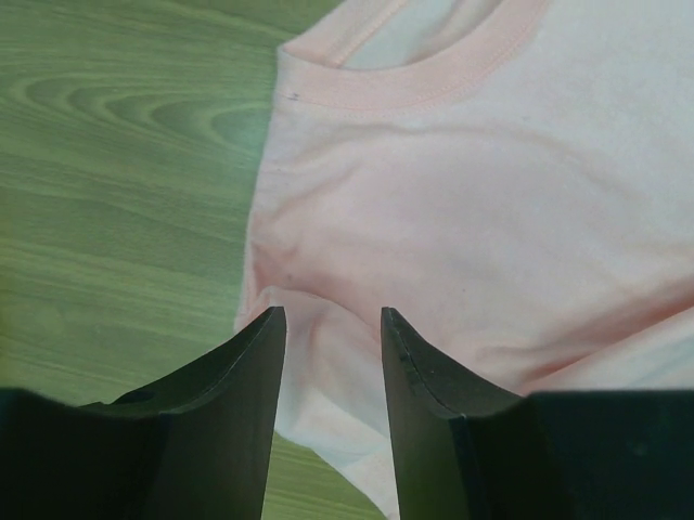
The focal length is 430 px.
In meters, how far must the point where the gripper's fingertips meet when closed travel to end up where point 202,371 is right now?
0.065

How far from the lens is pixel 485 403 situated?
7.0 centimetres

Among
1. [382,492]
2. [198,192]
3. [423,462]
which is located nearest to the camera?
[423,462]

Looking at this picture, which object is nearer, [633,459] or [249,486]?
[633,459]

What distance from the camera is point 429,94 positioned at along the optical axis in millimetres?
224

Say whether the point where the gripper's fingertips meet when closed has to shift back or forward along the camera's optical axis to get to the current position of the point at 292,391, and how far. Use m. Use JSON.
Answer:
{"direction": "forward", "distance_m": 0.092}

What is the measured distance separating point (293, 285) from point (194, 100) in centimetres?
11.8

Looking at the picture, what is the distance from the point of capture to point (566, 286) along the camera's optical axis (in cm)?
23.7

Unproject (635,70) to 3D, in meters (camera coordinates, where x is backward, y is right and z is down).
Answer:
(-0.213, 0.145, -0.099)

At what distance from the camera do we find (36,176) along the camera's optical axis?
254 millimetres

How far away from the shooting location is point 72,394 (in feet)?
0.926

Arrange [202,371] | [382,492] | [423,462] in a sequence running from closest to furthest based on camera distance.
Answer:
1. [423,462]
2. [202,371]
3. [382,492]

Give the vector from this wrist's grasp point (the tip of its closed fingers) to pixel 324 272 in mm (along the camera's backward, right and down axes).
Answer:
(-100, -8, -14)

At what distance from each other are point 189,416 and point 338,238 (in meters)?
0.188

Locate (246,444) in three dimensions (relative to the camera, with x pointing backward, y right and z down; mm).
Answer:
(-91, -22, 39)

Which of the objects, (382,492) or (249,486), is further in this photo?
(382,492)

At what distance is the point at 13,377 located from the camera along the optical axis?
0.284 meters

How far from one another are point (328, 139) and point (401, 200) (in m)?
0.053

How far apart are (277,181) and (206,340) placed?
109 mm

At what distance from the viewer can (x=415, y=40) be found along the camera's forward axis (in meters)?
0.220

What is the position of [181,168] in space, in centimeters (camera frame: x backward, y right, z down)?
(-24.4, -9.7, -5.6)

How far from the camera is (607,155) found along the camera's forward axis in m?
0.222

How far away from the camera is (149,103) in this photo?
0.783ft

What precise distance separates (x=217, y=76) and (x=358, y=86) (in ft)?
0.257

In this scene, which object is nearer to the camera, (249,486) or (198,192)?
(249,486)

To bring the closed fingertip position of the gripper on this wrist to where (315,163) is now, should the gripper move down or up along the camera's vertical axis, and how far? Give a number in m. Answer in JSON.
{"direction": "up", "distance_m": 0.076}

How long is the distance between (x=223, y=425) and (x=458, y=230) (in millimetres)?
188
